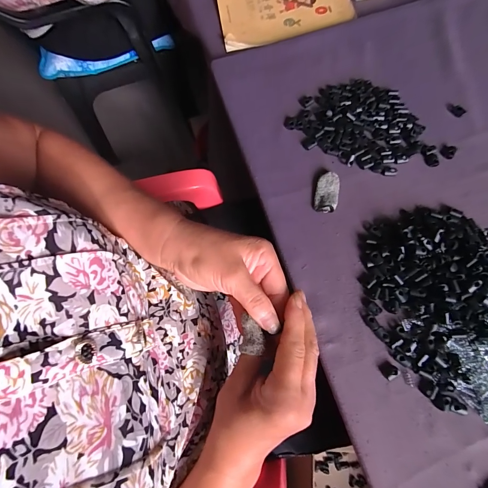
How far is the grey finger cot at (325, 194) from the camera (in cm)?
35.6
